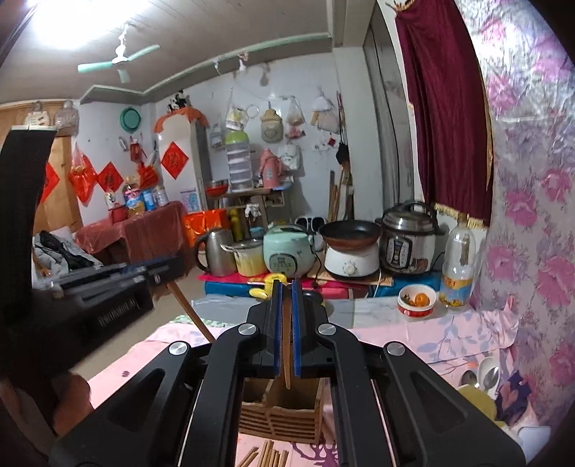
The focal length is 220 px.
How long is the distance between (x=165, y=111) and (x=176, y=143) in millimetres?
822

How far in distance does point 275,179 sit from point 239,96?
1.157 meters

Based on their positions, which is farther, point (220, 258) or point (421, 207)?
point (220, 258)

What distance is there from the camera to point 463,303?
1.553 ft

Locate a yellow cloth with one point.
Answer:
(478,397)

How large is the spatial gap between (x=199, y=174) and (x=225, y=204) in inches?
17.93

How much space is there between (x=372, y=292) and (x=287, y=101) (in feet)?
6.949

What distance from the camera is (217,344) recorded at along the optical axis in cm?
6.7

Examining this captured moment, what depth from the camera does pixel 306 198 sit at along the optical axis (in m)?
2.409

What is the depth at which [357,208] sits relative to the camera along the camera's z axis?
2.150 m

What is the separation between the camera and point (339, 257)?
819 mm

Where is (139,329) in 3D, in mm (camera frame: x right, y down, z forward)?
(-1124, 754, 1277)

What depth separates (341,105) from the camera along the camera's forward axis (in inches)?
76.71

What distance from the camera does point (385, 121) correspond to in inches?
71.61

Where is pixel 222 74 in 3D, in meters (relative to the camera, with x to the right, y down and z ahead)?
(-0.788, -1.871, 2.097)

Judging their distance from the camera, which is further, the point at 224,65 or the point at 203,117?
the point at 203,117

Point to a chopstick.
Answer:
(286,352)

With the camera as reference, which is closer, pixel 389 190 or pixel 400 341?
pixel 400 341

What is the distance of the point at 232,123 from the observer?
7.405 ft
